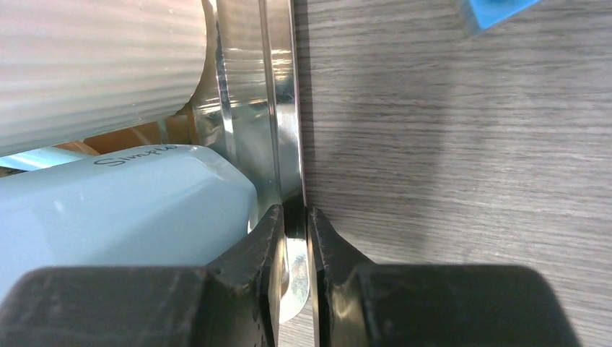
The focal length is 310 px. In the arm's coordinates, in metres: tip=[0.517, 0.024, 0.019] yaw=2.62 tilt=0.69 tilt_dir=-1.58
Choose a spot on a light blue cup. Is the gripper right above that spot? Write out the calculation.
Light blue cup: at (123, 210)
Spot straight below the gripper: (296, 215)
Offset right in the picture ≈ -0.024 m
Offset up in the picture ≈ 0.025 m
Picture right, in the arm's axes = (cos(yaw), sin(yaw)) = (cos(2.62), sin(2.62)) = (-0.867, 0.498)
Picture up, in the arm's axes = (-sin(yaw), cos(yaw)) = (-0.498, -0.867)
Move = offset right × picture right + offset up × picture up = -0.024 × (-0.867, 0.498) + 0.025 × (-0.498, -0.867) = (0.008, -0.034) m
Goal = tip + move = (0.517, 0.024) + (0.008, -0.034) = (0.525, -0.010) m
Length of the move = √(0.008² + (-0.034)²) = 0.035 m
Lined up (within 0.02 m)? 0.035 ≥ 0.02, so no
